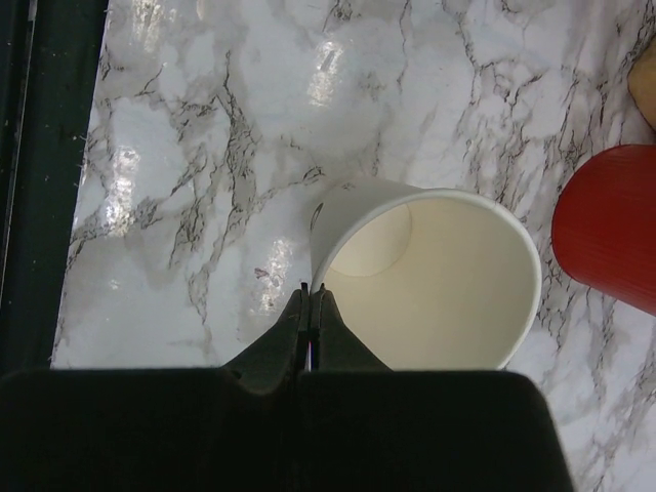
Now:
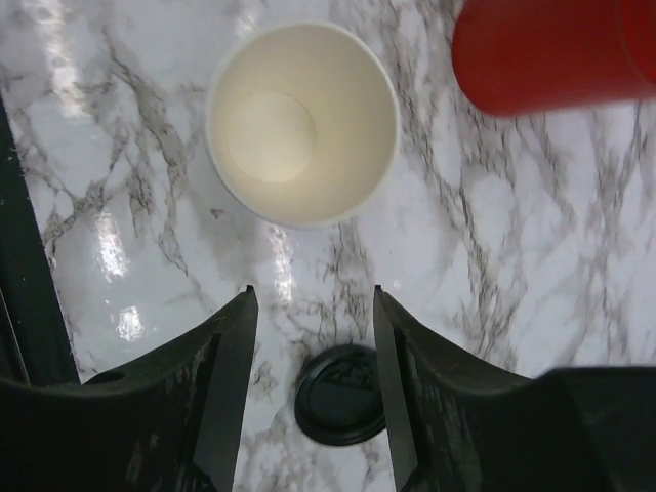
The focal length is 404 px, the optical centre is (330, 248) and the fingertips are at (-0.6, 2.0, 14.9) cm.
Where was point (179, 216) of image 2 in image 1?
[221, 263]
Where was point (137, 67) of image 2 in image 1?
[245, 102]
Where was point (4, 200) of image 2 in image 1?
[49, 177]
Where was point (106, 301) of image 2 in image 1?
[107, 319]
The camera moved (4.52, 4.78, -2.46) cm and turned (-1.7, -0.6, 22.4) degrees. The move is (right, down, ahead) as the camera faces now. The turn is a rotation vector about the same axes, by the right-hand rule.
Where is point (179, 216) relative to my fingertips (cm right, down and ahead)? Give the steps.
Same point in image 1: (221, 263)
Lens distortion: small
With the camera's turn undone = (221, 263) rotated by (1.7, 0.6, -22.4) degrees = (237, 291)
Shift in y = 291 - 216 = 75 px
Pixels from centre = 291 - 248 = 43 px
Depth = (focal length * move down - pixels from centre * move ahead) / shift = (404 * 4.78 - 43 * (-2.46)) / 75 = (1931.12 - (-105.78)) / 75 = 2036.9 / 75 = 27.2 cm
Right of the camera = (x - centre x) * depth / focal length = (179 - 330) * 27.2 / 404 = -10.2 cm
Down from the camera = (y - centre y) * depth / focal length = (216 - 248) * 27.2 / 404 = -2.2 cm
Offset = (right, down, depth) - fingertips = (-10.2, -2.2, 27.2) - (-0.6, 2.0, 14.9) = (-9.6, -4.2, 12.3) cm
If I closed now, would that point be between the fingertips? no
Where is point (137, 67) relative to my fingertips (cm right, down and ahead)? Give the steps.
Same point in image 1: (245, 102)
Lens distortion: small
With the camera's turn undone = (245, 102) rotated by (1.7, 0.6, -22.4) degrees = (197, 132)
Shift in y = 132 - 67 = 65 px
Pixels from centre = 132 - 248 = -116 px
Depth = (focal length * move down - pixels from centre * move ahead) / shift = (404 * 4.78 - (-116) * (-2.46)) / 65 = (1931.12 - 285.36) / 65 = 1645.76 / 65 = 25.3 cm
Right of the camera ≈ -12.2 cm
Down from the camera ≈ -11.4 cm
Offset = (right, down, depth) - fingertips = (-12.2, -11.4, 25.3) - (-0.6, 2.0, 14.9) = (-11.6, -13.4, 10.4) cm
If I closed now, would that point be between the fingertips? no
